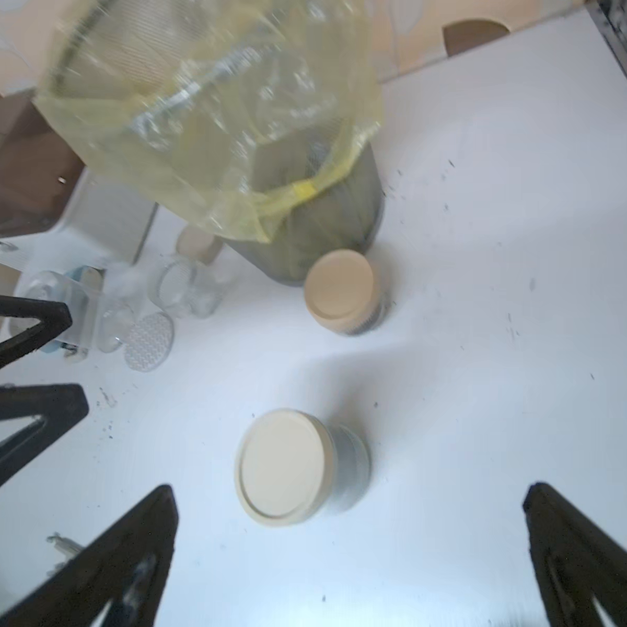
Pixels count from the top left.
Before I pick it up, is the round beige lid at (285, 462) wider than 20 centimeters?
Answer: No
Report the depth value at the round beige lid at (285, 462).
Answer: Approximately 27.7 centimeters
